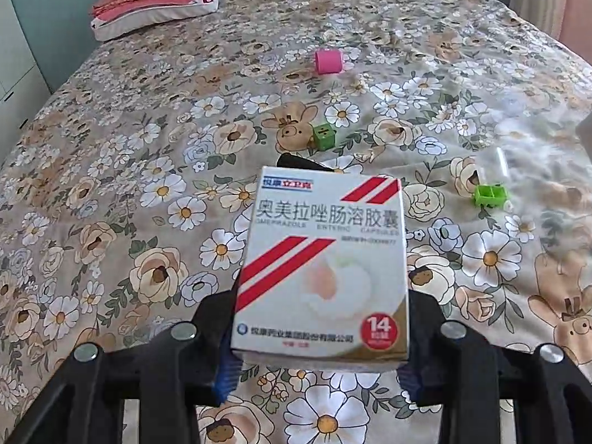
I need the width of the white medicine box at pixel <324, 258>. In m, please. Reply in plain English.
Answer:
Width-wise, the white medicine box at pixel <324, 258> comes in at 0.043 m.
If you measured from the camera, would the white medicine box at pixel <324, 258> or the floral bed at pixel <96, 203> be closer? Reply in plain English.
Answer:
Depth-wise, of the white medicine box at pixel <324, 258> and the floral bed at pixel <96, 203>, the nearer is the white medicine box.
